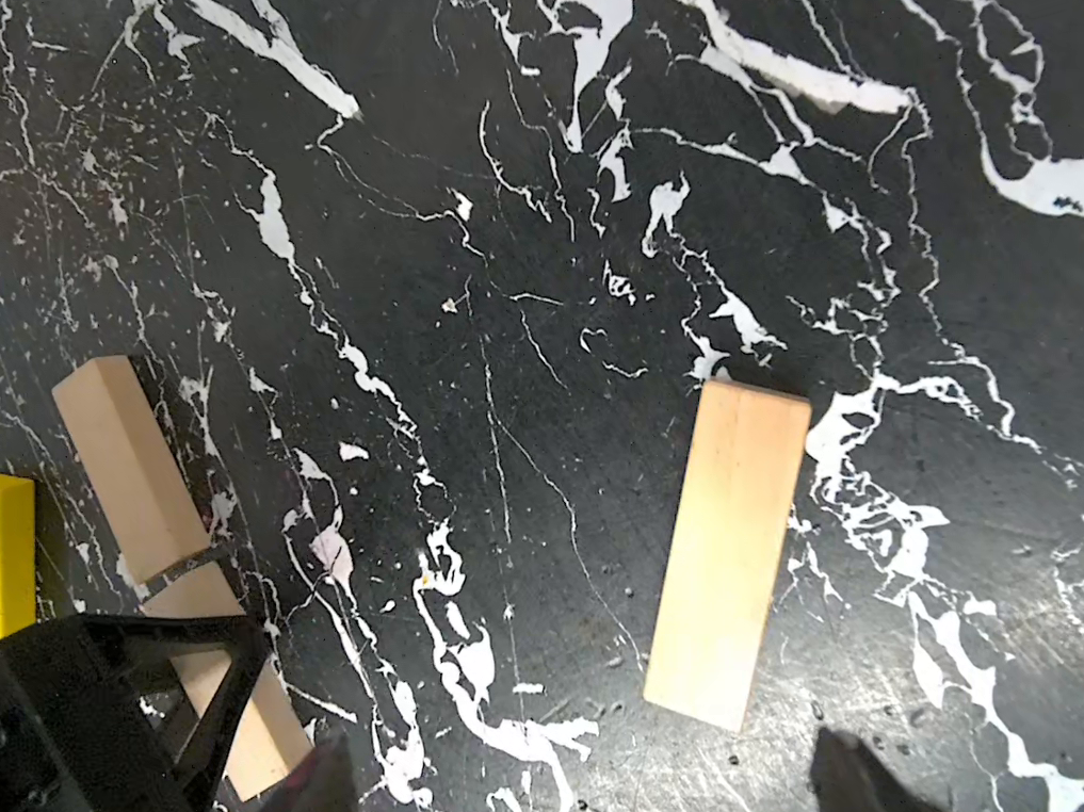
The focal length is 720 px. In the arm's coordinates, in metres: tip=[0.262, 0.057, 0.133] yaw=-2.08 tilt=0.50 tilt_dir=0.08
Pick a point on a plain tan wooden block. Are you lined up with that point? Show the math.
Plain tan wooden block: pixel (746, 450)
Where the gripper would land: (710, 536)
Error right in the image: about 0.009 m
Error up in the image: about 0.023 m
Image right, in the arm's axes = (cos(yaw), sin(yaw)) = (cos(-2.08), sin(-2.08)) = (-0.487, -0.873)
Image up, in the arm's axes = (-sin(yaw), cos(yaw)) = (0.873, -0.487)
Move = error right * image right + error up * image up = 0.009 * (-0.487, -0.873) + 0.023 * (0.873, -0.487) = (0.016, -0.019) m
Goal = tip + move = (0.262, 0.057) + (0.016, -0.019) = (0.278, 0.038) m
Length of the move = sqrt(0.016^2 + (-0.019)^2) = 0.025 m
Lined up (within 0.02 m)? 0.025 >= 0.02, so no
